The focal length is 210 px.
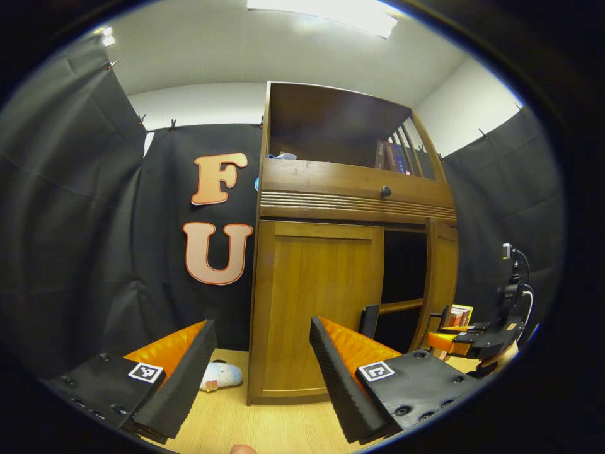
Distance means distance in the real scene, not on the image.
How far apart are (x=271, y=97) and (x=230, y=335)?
4.083ft

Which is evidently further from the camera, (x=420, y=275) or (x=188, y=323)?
(x=188, y=323)

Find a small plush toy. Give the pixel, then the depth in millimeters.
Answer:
(220, 376), 418 millimeters

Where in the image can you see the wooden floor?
[263,429]

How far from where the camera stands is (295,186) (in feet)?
1.39

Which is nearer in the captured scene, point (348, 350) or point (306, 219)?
point (348, 350)

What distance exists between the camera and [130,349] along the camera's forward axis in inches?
19.14

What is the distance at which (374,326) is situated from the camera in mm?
396

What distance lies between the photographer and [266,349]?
13.81 inches

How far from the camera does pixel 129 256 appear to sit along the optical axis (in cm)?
65.4

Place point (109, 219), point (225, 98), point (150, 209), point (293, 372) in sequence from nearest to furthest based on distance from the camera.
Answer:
point (293, 372)
point (109, 219)
point (150, 209)
point (225, 98)

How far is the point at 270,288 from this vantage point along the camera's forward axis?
37.7 cm

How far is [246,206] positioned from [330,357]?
2.880 ft

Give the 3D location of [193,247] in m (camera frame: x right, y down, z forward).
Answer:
(-0.502, 0.109, 0.828)

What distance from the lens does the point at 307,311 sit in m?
0.39

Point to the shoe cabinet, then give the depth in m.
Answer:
[351,189], 0.444 m

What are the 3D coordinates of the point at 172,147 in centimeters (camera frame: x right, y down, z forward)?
(-73.5, -54.5, 91.5)

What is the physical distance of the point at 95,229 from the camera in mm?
460

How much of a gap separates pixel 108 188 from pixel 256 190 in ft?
2.30

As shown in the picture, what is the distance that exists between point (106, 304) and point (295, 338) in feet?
2.56
